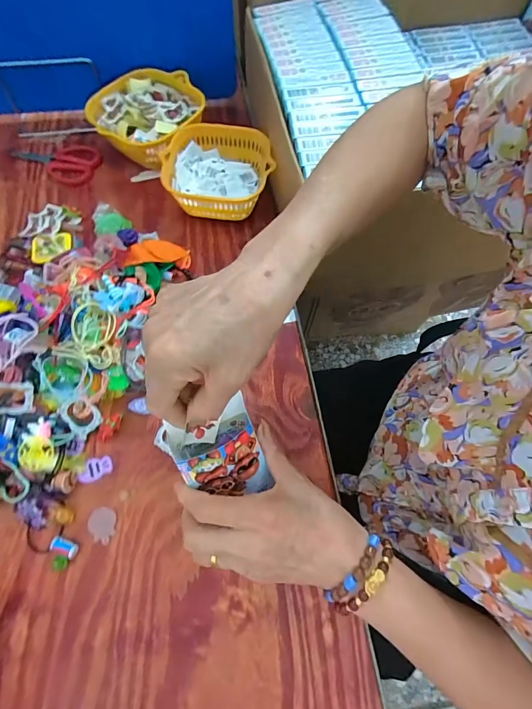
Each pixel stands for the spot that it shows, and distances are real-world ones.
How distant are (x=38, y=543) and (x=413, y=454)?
38.0 cm

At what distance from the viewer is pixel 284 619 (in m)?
0.31

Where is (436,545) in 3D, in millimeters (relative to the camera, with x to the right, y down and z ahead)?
(127, 143, 258)

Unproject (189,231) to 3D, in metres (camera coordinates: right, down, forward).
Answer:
(-0.107, -0.173, 0.485)

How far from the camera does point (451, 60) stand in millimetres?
562

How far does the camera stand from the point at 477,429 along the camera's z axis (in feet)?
0.80

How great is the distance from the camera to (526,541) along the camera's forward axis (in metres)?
0.21

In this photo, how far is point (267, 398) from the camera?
39.5 cm

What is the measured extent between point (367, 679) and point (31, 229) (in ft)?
2.09

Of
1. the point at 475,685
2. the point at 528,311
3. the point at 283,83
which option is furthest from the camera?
the point at 283,83

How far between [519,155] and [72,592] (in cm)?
49.6

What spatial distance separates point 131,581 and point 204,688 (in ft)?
0.35

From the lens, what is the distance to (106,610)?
31.6 cm

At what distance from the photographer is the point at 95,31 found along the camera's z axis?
653 millimetres

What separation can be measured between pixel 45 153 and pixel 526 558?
2.428ft

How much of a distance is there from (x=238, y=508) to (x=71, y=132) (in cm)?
63.2

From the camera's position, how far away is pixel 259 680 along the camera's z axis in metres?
0.29

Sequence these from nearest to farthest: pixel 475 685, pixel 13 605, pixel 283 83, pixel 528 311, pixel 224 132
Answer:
pixel 528 311, pixel 475 685, pixel 13 605, pixel 283 83, pixel 224 132

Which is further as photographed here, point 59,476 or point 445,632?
point 59,476

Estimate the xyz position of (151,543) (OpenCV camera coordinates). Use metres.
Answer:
(-0.112, 0.184, 0.337)

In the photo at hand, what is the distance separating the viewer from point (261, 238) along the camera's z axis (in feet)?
0.76

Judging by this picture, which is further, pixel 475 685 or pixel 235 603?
pixel 235 603
